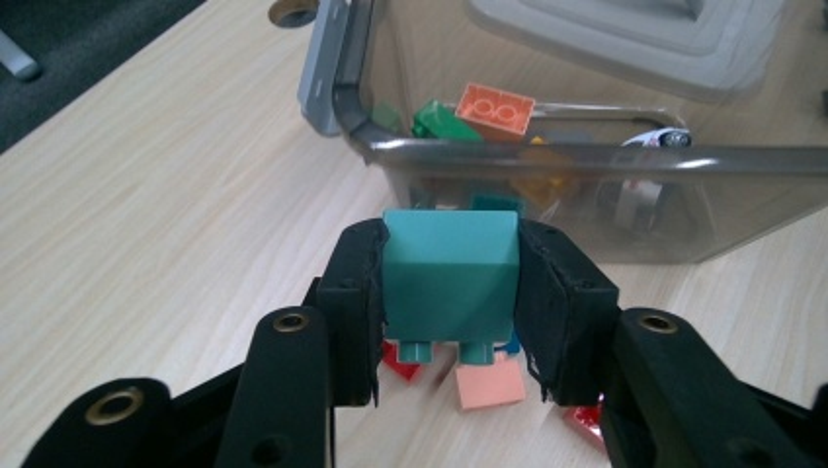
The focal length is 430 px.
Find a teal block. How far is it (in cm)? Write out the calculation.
Position in the image: (450, 273)
Edges: (450, 211), (450, 342)
Size in pixels = 342 − 211 = 131 px
Actual size ≈ 3.4 cm
Depth = focal length × actual size ÷ size in pixels = 430 × 3.4 ÷ 131 = 11.2 cm
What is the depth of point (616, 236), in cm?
21.9
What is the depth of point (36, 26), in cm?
138.6
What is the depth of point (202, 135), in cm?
32.5
